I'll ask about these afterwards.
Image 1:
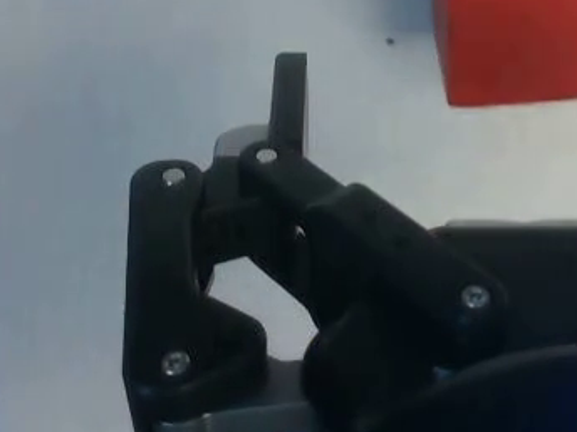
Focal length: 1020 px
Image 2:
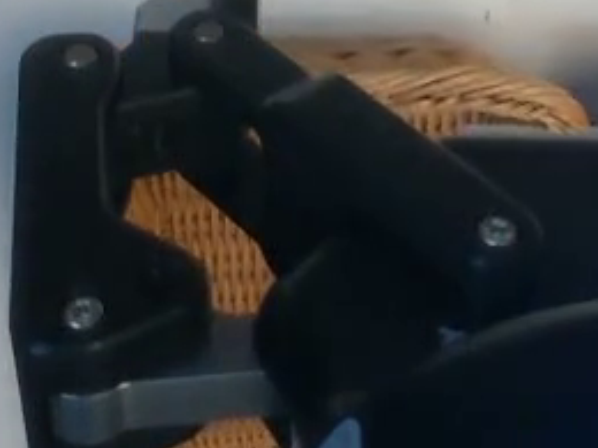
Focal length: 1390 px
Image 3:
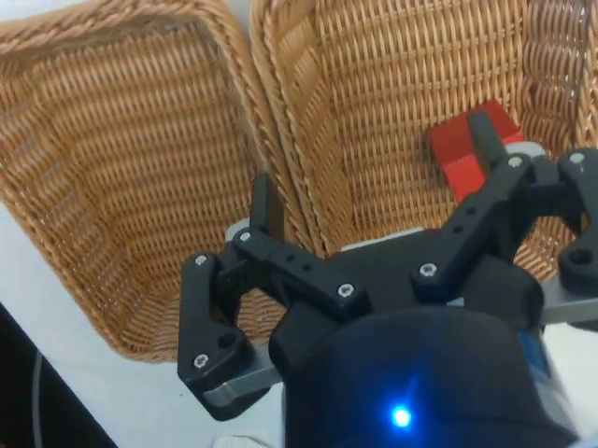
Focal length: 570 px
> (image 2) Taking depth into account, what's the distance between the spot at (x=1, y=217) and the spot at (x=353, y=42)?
170mm
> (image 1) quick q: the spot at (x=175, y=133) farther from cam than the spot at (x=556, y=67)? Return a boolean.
true
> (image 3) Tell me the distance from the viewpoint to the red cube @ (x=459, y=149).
373mm
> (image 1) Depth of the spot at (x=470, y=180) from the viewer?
379mm
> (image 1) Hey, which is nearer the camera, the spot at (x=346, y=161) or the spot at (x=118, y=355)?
the spot at (x=346, y=161)
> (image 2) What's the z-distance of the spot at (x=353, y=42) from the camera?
539mm
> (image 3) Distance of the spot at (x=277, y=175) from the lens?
374mm
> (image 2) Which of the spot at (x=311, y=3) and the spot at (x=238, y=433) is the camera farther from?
the spot at (x=238, y=433)
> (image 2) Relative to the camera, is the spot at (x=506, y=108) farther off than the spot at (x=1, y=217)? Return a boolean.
false
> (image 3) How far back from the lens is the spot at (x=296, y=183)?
373mm
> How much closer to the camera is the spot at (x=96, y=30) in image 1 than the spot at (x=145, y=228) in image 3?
124mm
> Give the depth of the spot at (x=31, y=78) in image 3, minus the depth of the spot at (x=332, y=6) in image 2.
-136mm
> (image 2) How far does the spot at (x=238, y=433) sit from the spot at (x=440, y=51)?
250mm
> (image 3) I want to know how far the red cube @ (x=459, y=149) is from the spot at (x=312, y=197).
101mm
